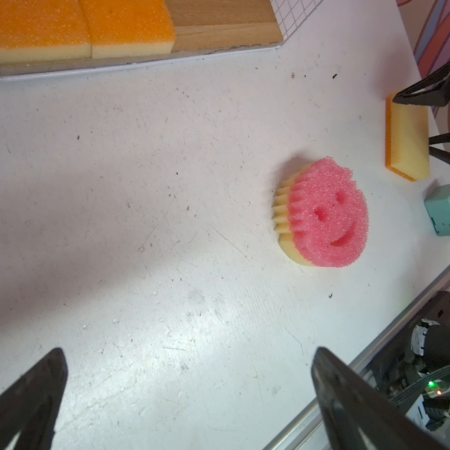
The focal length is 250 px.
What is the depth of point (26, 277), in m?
0.176
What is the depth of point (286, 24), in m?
0.313
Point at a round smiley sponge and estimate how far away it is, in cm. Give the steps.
Position in the image: (320, 203)
Edges: (275, 227), (366, 204)
Apparent size = sqrt((366 - 275)^2 + (227 - 204)^2) = 94 px
True size ≈ 10.3 cm
Depth = focal length * true size / apparent size = 250 * 10.3 / 94 = 27.4 cm
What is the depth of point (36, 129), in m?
0.190
